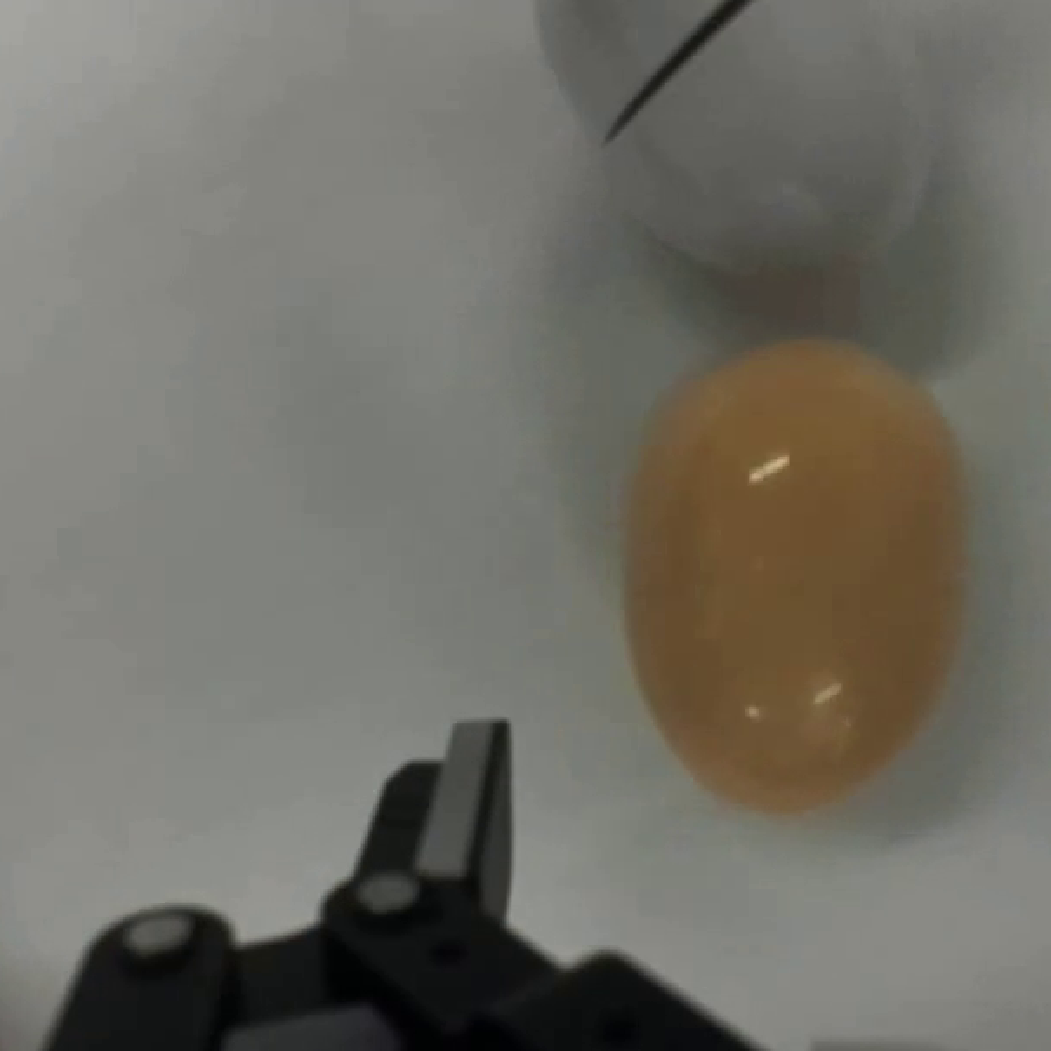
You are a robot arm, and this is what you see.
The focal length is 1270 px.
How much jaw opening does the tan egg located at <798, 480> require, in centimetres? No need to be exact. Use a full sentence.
The tan egg located at <798, 480> is approximately 4 centimetres in width.

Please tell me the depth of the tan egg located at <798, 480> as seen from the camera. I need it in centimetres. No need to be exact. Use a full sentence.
From the lens, the tan egg located at <798, 480> is about 16 centimetres away.

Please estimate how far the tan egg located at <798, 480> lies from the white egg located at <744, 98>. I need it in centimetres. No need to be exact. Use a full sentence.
The distance separating the tan egg located at <798, 480> and the white egg located at <744, 98> is roughly 4 centimetres.

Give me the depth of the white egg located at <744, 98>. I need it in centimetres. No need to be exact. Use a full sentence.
The estimated depth of the white egg located at <744, 98> from the camera is 15 centimetres.

